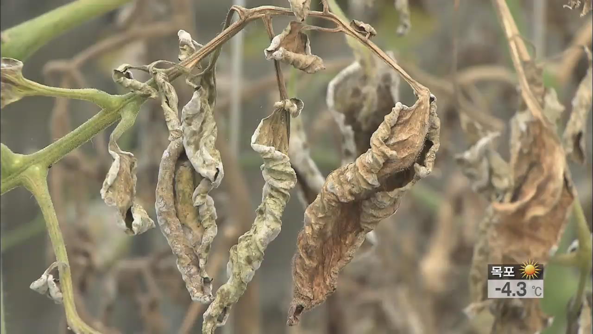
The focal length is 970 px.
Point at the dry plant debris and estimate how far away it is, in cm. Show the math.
Location: (362, 200)
Opposite edges: (287, 323), (432, 101)
Apparent span = sqrt((432 - 287)**2 + (323 - 101)**2) = 265 px
True span ~ 7.5 cm
Depth = focal length * true span / apparent span = 970 * 7.5 / 265 = 27.5 cm
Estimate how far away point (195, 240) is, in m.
0.276
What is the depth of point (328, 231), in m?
0.280
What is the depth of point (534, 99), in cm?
34.5
